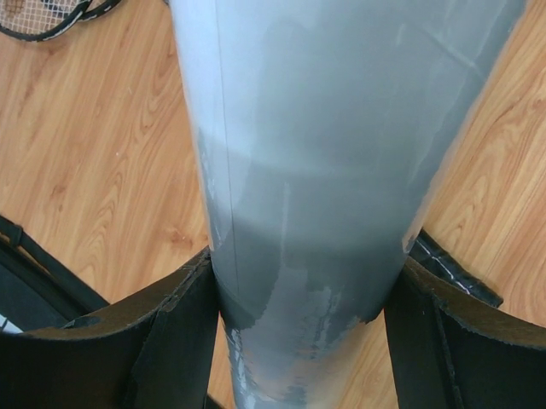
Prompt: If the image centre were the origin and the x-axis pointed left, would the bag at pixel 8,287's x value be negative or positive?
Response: positive

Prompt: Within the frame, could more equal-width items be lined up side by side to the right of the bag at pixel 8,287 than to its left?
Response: yes

